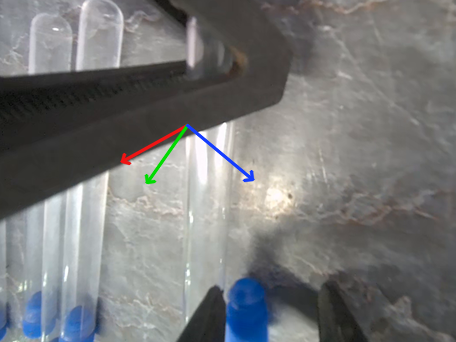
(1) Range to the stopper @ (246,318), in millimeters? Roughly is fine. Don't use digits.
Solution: Ninety-nine millimetres.
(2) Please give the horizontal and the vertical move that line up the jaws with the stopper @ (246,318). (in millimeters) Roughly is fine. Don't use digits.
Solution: Left eight millimetres, then down seven millimetres.
